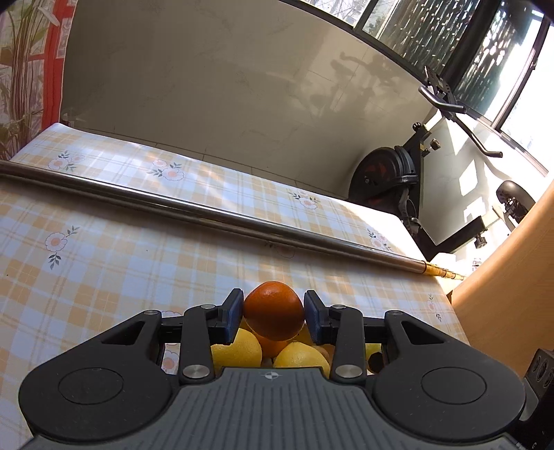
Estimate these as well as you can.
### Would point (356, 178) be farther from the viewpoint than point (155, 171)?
yes

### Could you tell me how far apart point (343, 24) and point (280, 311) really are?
62.0 inches

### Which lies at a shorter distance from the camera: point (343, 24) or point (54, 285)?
point (54, 285)

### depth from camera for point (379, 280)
17.0 inches

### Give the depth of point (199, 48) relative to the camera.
40.3 inches

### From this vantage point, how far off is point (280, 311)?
5.2 inches

